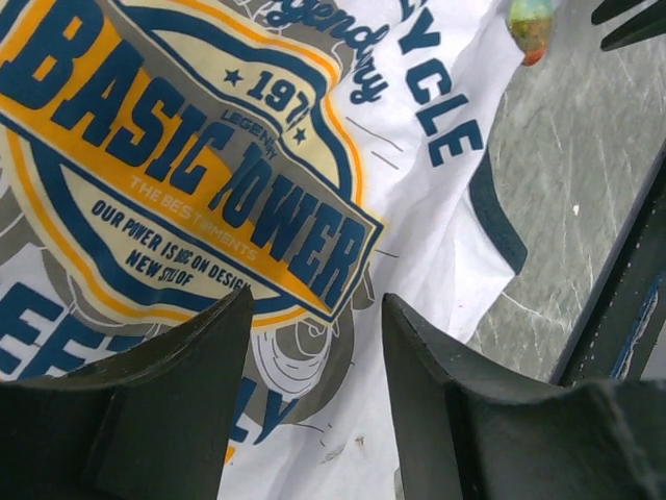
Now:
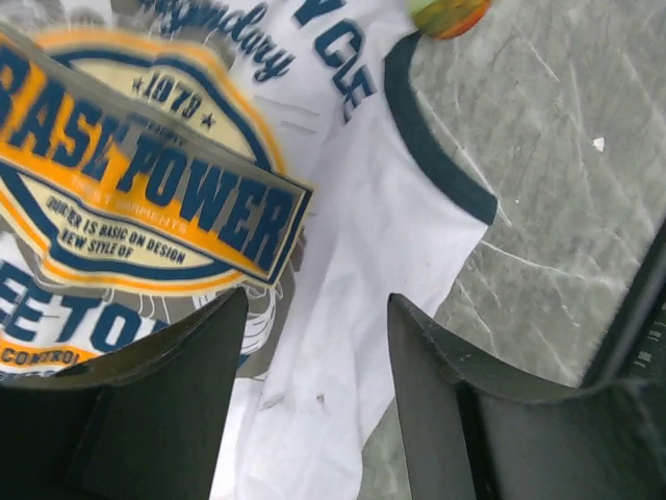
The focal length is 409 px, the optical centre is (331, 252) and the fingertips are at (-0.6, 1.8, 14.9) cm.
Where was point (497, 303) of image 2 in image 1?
[496, 341]
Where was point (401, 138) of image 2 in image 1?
[468, 186]
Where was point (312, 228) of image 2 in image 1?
[377, 266]
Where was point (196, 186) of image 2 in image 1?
[273, 208]
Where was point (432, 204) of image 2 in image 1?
[481, 252]
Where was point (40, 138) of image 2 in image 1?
[98, 120]
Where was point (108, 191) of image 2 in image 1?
[180, 200]
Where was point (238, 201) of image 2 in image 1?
[314, 230]
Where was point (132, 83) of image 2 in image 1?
[224, 75]
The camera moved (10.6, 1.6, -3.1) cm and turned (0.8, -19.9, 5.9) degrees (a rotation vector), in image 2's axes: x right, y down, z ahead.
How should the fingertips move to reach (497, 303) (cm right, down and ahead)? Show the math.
Match in image 1: (496, 341)
Lens distortion: small
With the camera's turn undone = (496, 341) rotated by (-0.8, 19.9, -5.9) degrees = (710, 340)
Parallax in x = 710 - 497 = 213 px
Pixels from centre = 710 - 331 = 379 px
Depth = (focal length * move right - pixels from centre * move ahead) / parallax = (409 * 10.6 - 379 * (-3.1)) / 213 = (4335.4 - (-1174.9)) / 213 = 5510.3 / 213 = 25.9 cm
Right of the camera = (x - centre x) * depth / focal length = (497 - 331) * 25.9 / 409 = 10.5 cm
Down from the camera = (y - centre y) * depth / focal length = (303 - 252) * 25.9 / 409 = 3.2 cm
From the fingertips = (right, down, depth) - fingertips = (10.5, 3.2, 25.9) - (-0.6, 1.8, 14.9) = (11.1, 1.4, 11.0) cm
Between the fingers? no
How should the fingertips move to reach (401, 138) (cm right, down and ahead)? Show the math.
Match in image 1: (468, 186)
Lens distortion: small
With the camera's turn undone = (468, 186) rotated by (-0.8, 19.9, -5.9) degrees = (645, 154)
Parallax in x = 645 - 401 = 244 px
Pixels from centre = 645 - 331 = 314 px
Depth = (focal length * move right - pixels from centre * move ahead) / parallax = (409 * 10.6 - 314 * (-3.1)) / 244 = (4335.4 - (-973.4)) / 244 = 5308.8 / 244 = 21.8 cm
Right of the camera = (x - centre x) * depth / focal length = (401 - 331) * 21.8 / 409 = 3.7 cm
Down from the camera = (y - centre y) * depth / focal length = (138 - 252) * 21.8 / 409 = -6.1 cm
From the fingertips = (right, down, depth) - fingertips = (3.7, -6.1, 21.8) - (-0.6, 1.8, 14.9) = (4.3, -7.9, 6.9) cm
Between the fingers? no
